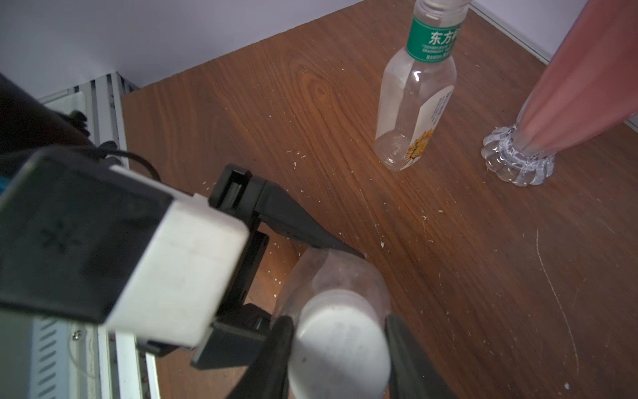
Right now, the white cap is 2.1 cm from the gripper tips.
